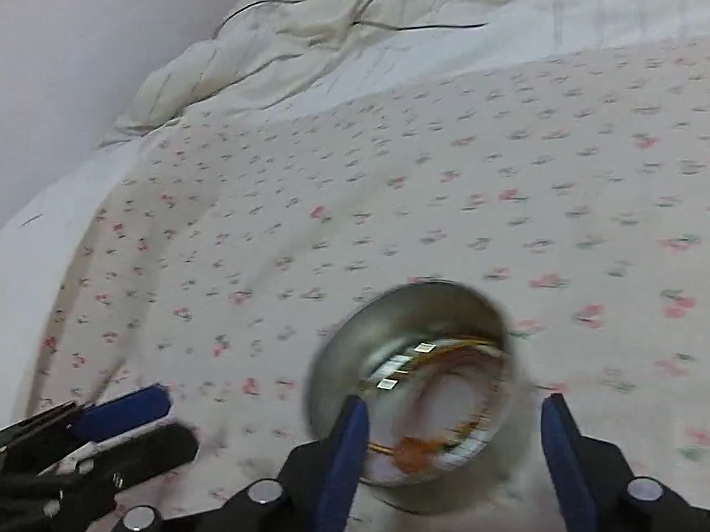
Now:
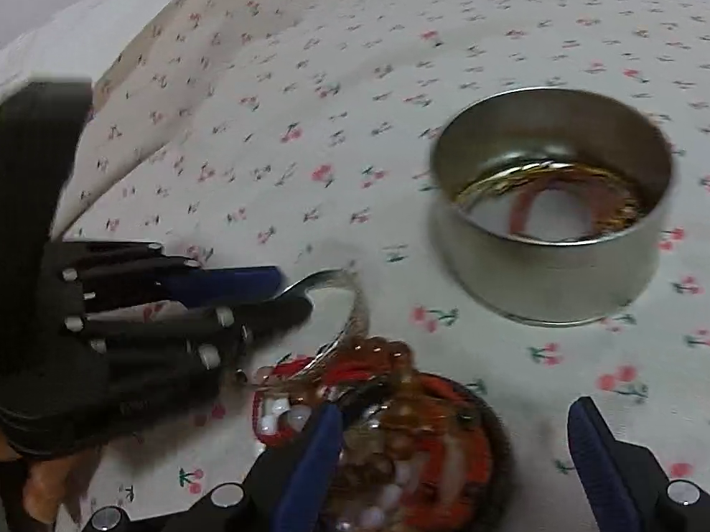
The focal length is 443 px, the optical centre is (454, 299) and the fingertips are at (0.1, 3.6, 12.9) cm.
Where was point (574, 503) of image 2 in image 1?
out of view
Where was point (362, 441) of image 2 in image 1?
out of view
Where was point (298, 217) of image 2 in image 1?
[238, 433]
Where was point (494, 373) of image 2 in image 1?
out of view
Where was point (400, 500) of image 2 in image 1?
out of view
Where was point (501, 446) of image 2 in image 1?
out of view
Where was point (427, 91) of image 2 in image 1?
[321, 281]
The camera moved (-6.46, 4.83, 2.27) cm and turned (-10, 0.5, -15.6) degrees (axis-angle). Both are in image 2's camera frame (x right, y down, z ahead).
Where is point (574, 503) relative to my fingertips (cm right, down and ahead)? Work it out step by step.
Same point in image 1: out of view, so can't triangulate
Depth by eye ≈ 13.0 cm
Right of the camera ≈ 3.9 cm
Down from the camera ≈ 6.7 cm
Offset = (right, down, depth) − fingertips = (3.9, 6.7, 13.0) − (0.1, 3.6, 12.9) = (3.8, 3.1, 0.1) cm
Between the fingers? no
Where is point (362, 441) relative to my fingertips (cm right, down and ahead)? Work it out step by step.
Same point in image 1: out of view, so can't triangulate
Depth by eye ≈ 14.8 cm
Right of the camera ≈ -3.3 cm
Down from the camera ≈ 5.0 cm
Offset = (right, down, depth) − fingertips = (-3.3, 5.0, 14.8) − (0.1, 3.6, 12.9) = (-3.4, 1.4, 1.9) cm
Between the fingers? no
